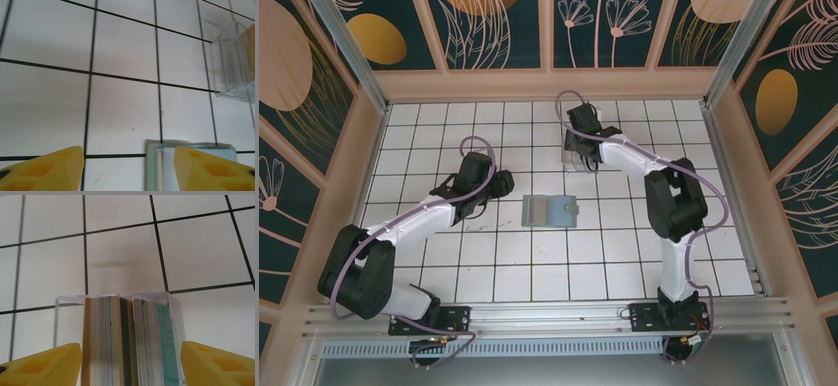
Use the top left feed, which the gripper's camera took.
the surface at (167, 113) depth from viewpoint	226 mm
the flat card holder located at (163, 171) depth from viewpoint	198 mm
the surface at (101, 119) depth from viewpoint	190 mm
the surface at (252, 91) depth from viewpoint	281 mm
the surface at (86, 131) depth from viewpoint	181 mm
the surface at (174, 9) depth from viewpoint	286 mm
